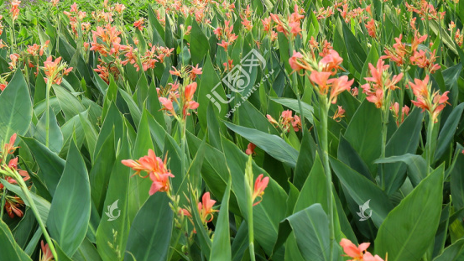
What depth does the camera see the green canna leaf located at <70, 204> at? In feet, please.
Maybe 6.0 feet.

So how far away from us is the point at <115, 200> in this picture? In feet, please.
Depth: 6.1 feet.

What's the camera depth reading for the point at <320, 245>? In feet, please.
Somewhere near 5.6 feet.

